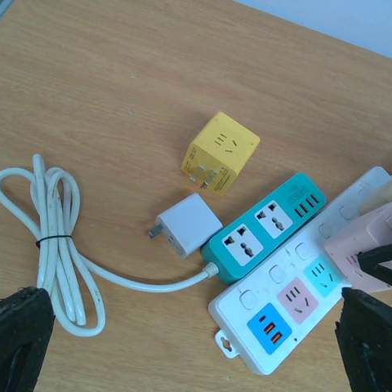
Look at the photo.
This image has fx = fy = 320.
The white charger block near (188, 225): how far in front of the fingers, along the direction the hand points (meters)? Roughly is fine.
0.20 m
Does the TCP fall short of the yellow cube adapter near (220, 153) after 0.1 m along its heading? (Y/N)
Y
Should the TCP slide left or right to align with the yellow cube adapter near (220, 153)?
right
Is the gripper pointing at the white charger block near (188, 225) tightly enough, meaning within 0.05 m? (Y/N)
N
